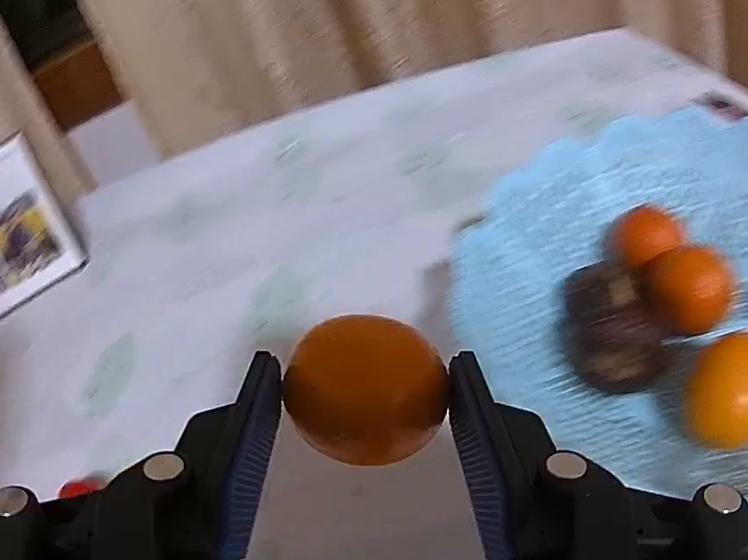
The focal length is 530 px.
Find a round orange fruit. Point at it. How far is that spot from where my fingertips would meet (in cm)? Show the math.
Where the fingertips would meet: pixel (365, 380), depth ≈ 12.9 cm
Round orange fruit: pixel (367, 401), depth ≈ 11.1 cm
Forward = object depth - fingertip depth = 11.1 - 12.9 = -1.8 cm
Right of the fingertips ≈ 0.0 cm
Down from the fingertips ≈ 0.0 cm
Total distance = sqrt(forward^2 + right^2 + down^2) = sqrt((-1.8)^2 + 0.0^2 + 0.0^2) = 1.8 cm
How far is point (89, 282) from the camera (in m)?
0.42
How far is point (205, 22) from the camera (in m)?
0.66
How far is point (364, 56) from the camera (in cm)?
69.2
